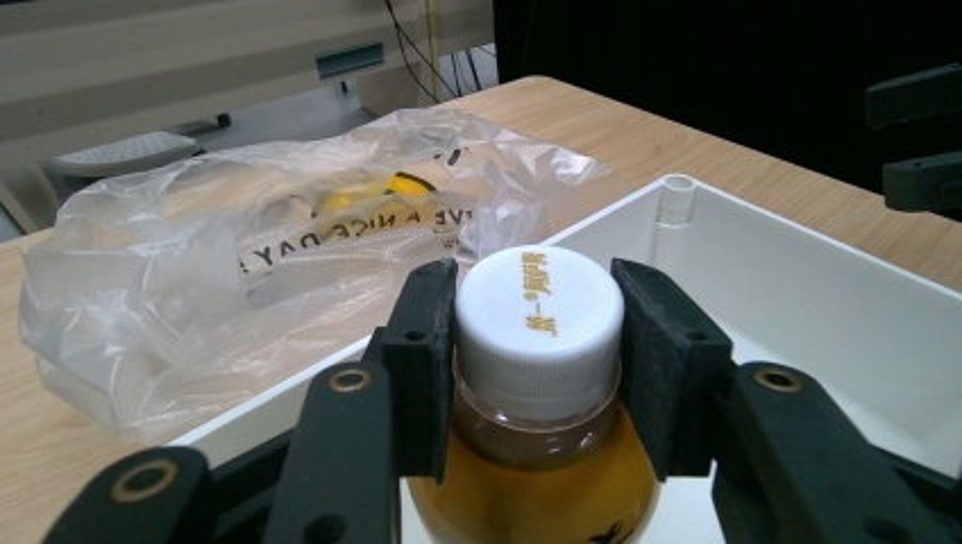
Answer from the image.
Taking the bag at [221, 264] as reference, does the bottle at [550, 474] lie to the right or left of it in the picture?
Right

Taking the white cap at [538, 304] as the fixed target, in which direction, right or left, must the bag at [221, 264] travel within the frame?
Right

Taking the bottle at [550, 474] as the starting point, is the bag at [221, 264] up or down in the frame?
Up

In the image, to move the white cap at [538, 304] to the bottle at [550, 474], is the direction down or up?
Down

